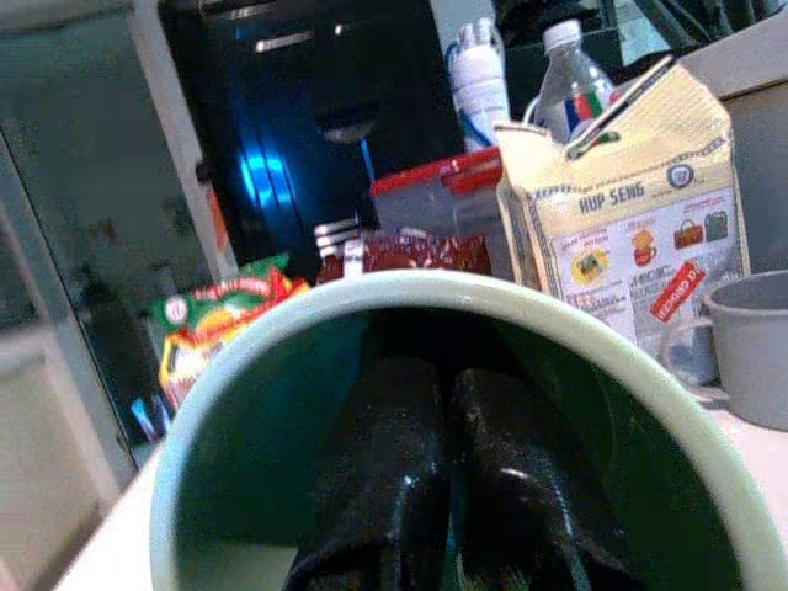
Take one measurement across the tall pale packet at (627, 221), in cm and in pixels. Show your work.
Physical size: about 19.2 cm
Opposite edges: (603, 112), (656, 351)
Apparent size = sqrt((656 - 603)^2 + (351 - 112)^2) = 245 px
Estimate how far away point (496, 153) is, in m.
0.471
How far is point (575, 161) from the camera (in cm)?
36.9
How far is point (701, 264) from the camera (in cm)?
35.0
